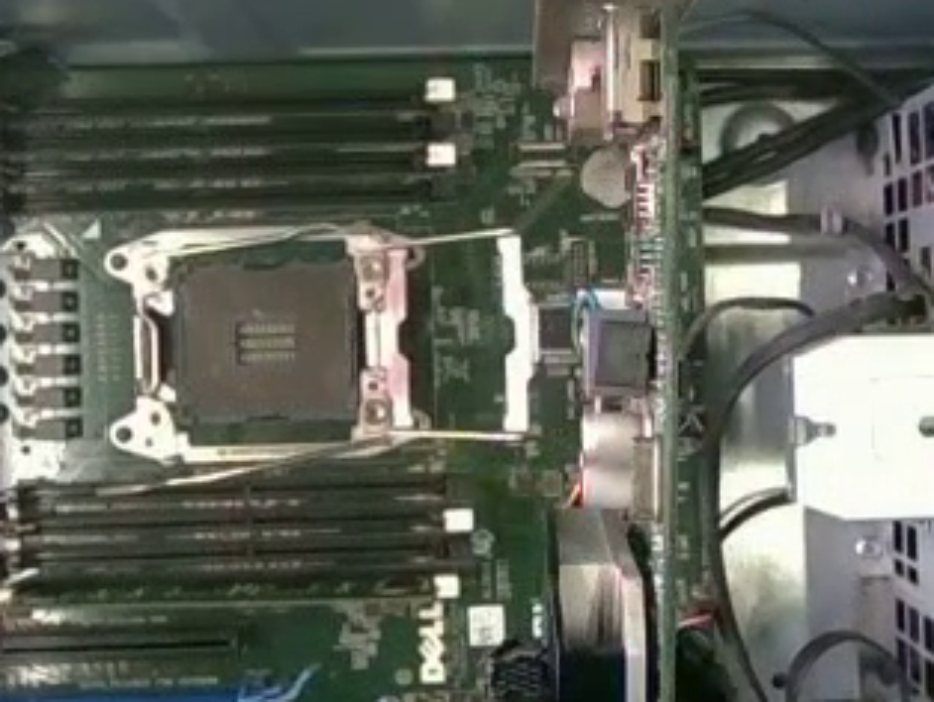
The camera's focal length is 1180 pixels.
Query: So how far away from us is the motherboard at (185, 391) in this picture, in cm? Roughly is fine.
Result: 38
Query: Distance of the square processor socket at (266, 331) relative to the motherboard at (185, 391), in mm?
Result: 32
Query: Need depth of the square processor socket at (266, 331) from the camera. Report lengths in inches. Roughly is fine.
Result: 15
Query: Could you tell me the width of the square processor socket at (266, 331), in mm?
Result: 60
